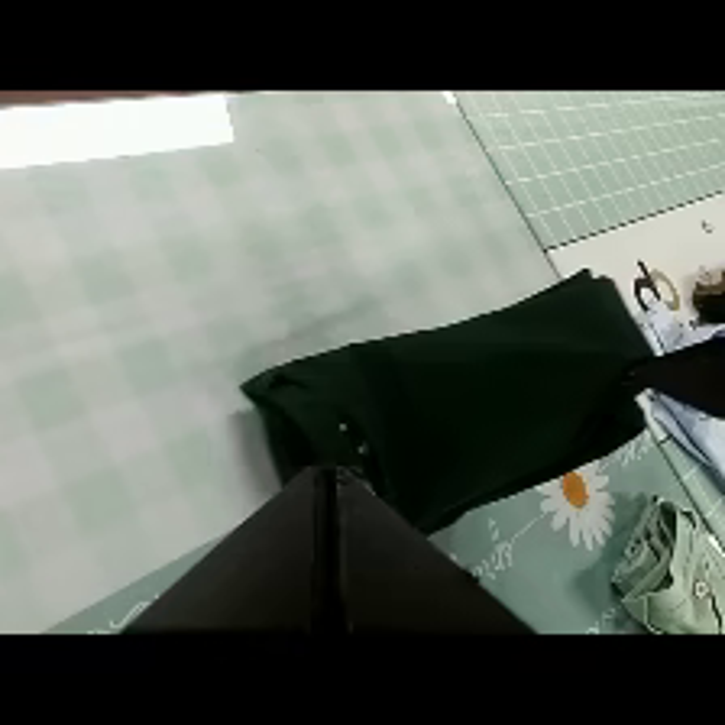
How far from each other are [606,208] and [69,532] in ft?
2.78

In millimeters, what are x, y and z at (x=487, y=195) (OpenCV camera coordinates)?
(175, -211, 913)

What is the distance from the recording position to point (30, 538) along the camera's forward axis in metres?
0.48

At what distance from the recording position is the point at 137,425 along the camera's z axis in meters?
0.55

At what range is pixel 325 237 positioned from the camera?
2.406 feet

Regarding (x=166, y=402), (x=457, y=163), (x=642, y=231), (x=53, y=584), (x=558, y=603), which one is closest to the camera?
(x=53, y=584)

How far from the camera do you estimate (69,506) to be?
50.3cm

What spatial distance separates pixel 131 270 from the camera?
600 mm

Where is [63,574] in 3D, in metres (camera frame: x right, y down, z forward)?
(-0.171, 0.124, 0.484)

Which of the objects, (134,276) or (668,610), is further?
(668,610)

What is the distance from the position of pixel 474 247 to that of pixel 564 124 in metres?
0.36

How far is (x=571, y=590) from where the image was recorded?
0.73 m

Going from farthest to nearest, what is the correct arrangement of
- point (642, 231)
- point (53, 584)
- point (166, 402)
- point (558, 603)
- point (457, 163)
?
point (642, 231) > point (457, 163) > point (558, 603) > point (166, 402) > point (53, 584)

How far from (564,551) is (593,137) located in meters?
0.66

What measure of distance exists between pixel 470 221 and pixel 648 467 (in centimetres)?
34.2

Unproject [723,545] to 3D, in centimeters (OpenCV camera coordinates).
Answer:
(44.2, 19.6, 89.2)

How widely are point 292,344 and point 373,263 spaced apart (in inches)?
5.78

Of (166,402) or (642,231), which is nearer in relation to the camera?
(166,402)

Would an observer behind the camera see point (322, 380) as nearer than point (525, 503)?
Yes

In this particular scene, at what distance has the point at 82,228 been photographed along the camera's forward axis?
23.26 inches

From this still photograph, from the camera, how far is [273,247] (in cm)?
69.2

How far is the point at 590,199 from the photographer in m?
1.05

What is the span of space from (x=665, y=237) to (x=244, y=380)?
2.539 feet
